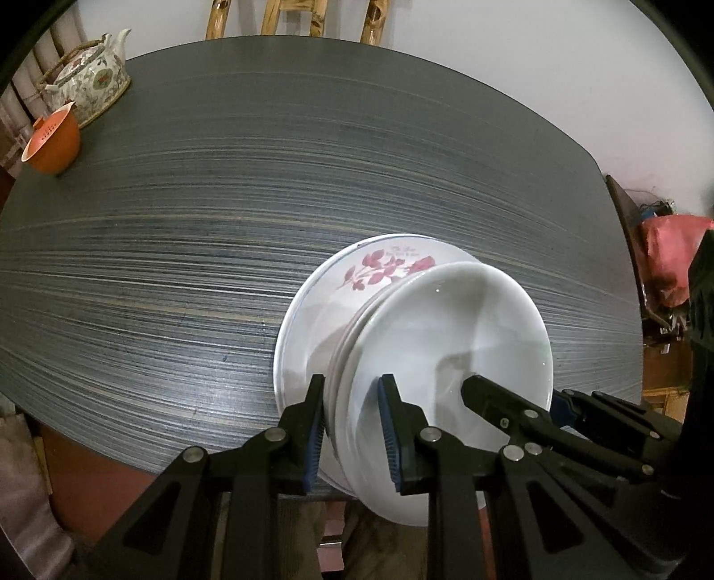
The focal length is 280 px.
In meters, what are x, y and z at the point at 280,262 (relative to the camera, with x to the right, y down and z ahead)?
(-0.052, -0.030, 0.190)

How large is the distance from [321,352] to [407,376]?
5.2 cm

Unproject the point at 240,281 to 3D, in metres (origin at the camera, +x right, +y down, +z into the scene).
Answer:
(-0.080, -0.016, 0.181)

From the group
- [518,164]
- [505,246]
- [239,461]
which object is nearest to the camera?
[239,461]

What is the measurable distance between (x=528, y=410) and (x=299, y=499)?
164 millimetres

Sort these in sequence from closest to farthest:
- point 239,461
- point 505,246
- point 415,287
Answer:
point 239,461 → point 415,287 → point 505,246

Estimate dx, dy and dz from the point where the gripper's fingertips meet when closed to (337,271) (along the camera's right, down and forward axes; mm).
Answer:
(-9, -55, 32)

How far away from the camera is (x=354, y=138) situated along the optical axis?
0.746 feet

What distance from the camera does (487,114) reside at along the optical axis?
292 millimetres

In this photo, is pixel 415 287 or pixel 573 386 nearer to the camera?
pixel 415 287

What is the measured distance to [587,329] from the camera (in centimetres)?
24.8

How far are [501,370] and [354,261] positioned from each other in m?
0.11

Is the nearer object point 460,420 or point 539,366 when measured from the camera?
point 539,366

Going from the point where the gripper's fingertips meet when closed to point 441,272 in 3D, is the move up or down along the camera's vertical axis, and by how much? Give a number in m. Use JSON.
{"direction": "up", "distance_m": 0.047}

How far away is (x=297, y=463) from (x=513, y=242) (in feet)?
0.89

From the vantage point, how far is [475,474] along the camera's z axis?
5.9cm

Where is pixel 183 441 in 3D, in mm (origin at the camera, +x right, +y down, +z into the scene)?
(-121, 97, 149)

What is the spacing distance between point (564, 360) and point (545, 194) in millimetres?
215

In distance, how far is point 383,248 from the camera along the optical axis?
17.0cm

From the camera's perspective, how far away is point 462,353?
0.13 meters

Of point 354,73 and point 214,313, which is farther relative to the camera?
point 354,73

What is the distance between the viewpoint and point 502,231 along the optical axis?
24.0cm

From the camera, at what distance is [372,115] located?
24.0 cm

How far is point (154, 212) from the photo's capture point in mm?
176

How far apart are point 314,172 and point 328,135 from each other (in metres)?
0.05

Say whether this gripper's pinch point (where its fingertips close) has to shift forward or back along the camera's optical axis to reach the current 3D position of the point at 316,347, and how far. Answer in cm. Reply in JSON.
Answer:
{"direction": "forward", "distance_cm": 2.4}

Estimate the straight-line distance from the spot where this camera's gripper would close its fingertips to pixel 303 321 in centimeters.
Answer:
4.5
